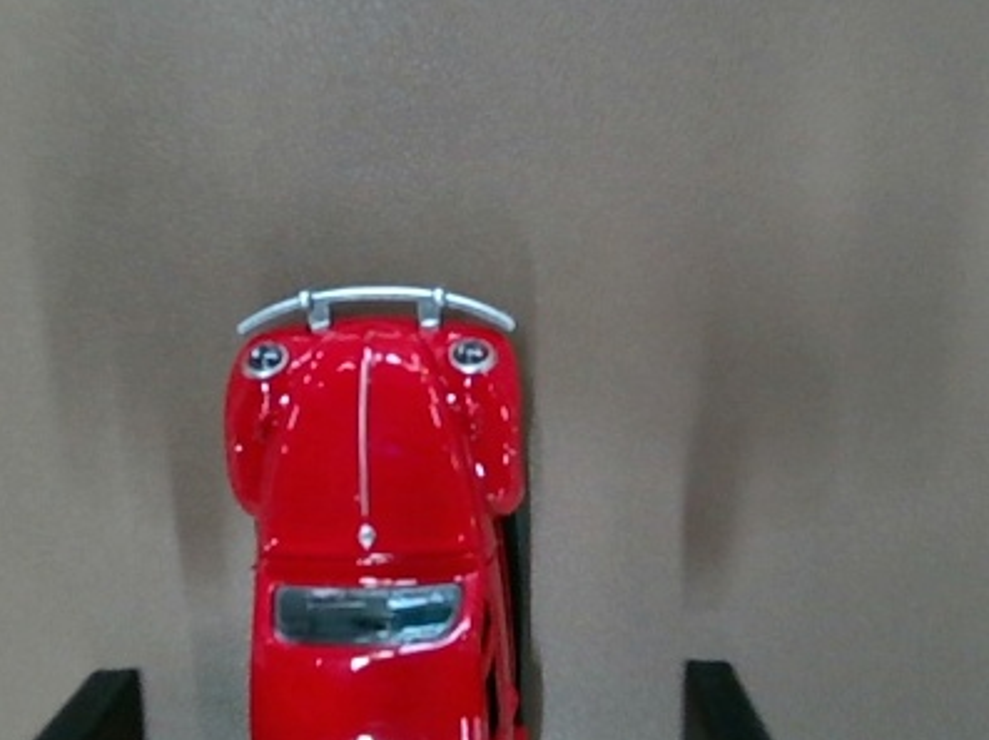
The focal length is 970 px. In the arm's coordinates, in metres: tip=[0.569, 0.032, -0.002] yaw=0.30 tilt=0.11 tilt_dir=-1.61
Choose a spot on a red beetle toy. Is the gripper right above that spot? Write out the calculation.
Red beetle toy: at (384, 599)
Where the gripper would land: (417, 689)
Gap right in the image ≈ -0.002 m
Gap up in the image ≈ 0.029 m
Image right, in the arm's axes = (cos(yaw), sin(yaw)) = (cos(0.30), sin(0.30)) = (0.955, 0.296)
Image up, in the arm's axes = (-sin(yaw), cos(yaw)) = (-0.296, 0.955)
Move = gap right * image right + gap up * image up = -0.002 * (0.955, 0.296) + 0.029 * (-0.296, 0.955) = (-0.010, 0.027) m
New position = tip + move = (0.569, 0.032) + (-0.010, 0.027) = (0.559, 0.059) m
Distance to move = sqrt((-0.010)^2 + 0.027^2) = 0.029 m
Lined up (within 0.02 m)? 0.029 >= 0.02, so no
